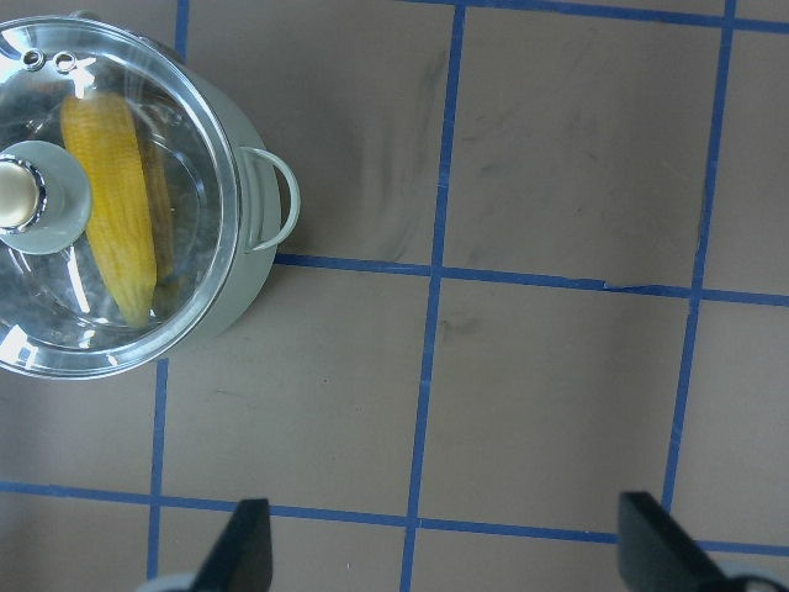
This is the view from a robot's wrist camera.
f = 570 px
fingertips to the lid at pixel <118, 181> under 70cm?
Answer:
Yes
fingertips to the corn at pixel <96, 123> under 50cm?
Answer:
Yes
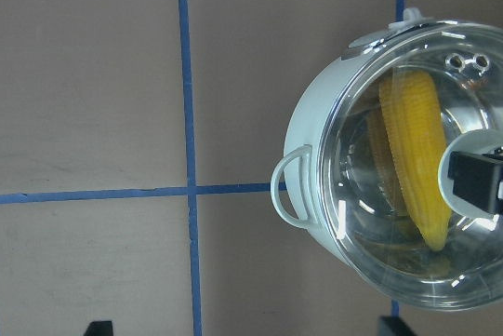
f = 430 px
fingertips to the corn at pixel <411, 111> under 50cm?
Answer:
Yes
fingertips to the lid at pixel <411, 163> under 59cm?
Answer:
Yes
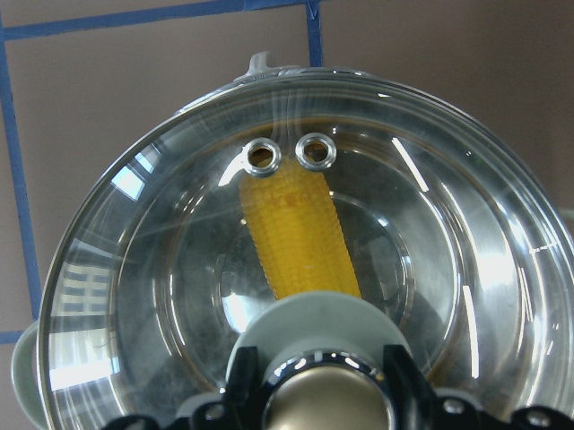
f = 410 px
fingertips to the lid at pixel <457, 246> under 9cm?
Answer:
No
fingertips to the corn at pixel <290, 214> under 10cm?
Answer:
Yes
